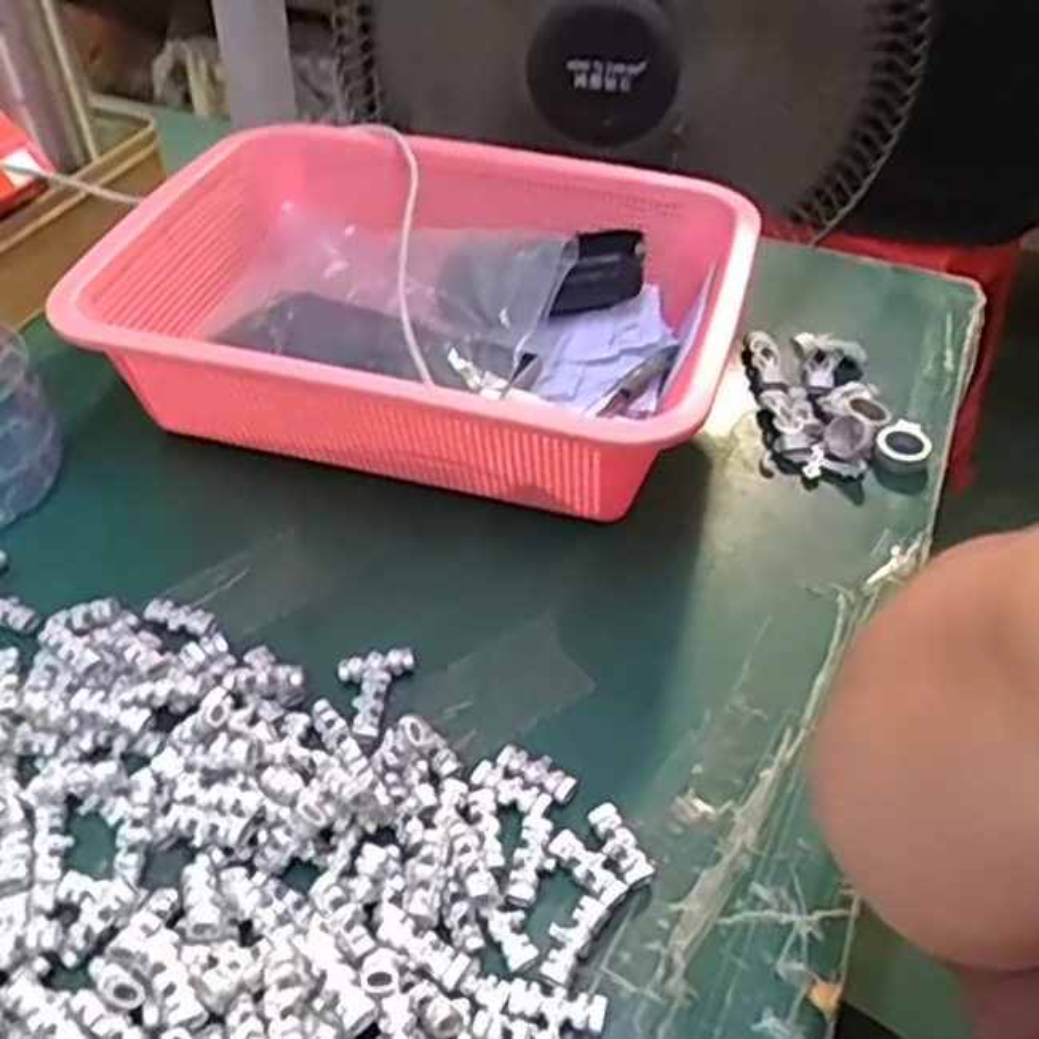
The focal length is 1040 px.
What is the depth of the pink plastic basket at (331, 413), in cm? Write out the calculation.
Opposite edges: (61, 277), (713, 404)
Real size ≈ 33.6 cm
Size in the image = √((713 - 61)² + (404 - 277)²) = 664 px
Depth = focal length · real size / size in the image = 1040 · 33.6 / 664 = 52.6 cm
